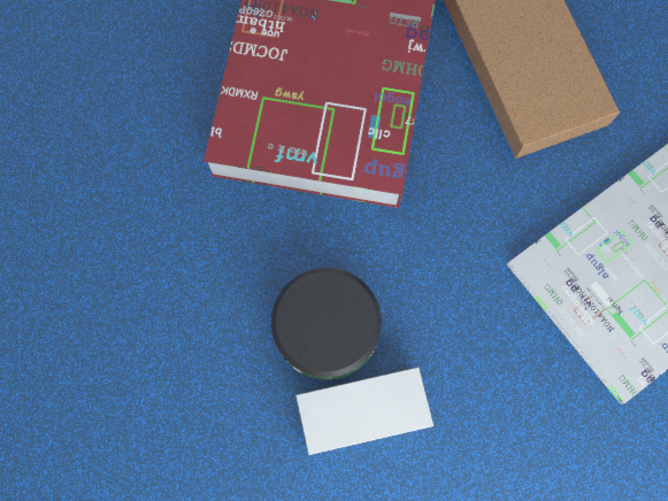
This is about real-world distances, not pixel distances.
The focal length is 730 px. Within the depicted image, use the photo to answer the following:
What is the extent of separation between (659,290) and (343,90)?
11.83 inches

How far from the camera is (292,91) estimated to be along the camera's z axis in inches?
23.75

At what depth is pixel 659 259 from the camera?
0.595 metres

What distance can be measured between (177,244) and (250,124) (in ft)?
0.381

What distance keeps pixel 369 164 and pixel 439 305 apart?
0.127m

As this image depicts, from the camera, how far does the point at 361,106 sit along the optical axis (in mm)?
600

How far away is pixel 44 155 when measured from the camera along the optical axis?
629 mm

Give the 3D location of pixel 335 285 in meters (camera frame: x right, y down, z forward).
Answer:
(0.001, 0.027, 0.565)

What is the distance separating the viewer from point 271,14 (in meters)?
0.620

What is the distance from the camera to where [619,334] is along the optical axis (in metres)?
0.581

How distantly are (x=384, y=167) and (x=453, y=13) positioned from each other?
0.549 ft

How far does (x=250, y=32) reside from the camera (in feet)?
2.022

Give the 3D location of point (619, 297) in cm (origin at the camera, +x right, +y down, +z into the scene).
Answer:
(22.7, 3.7, 58.8)

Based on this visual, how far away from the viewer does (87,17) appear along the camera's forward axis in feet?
2.167

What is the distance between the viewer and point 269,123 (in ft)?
1.957

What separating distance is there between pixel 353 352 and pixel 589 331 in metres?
0.189

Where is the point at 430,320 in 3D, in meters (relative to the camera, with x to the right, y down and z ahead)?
(0.078, 0.056, 0.593)
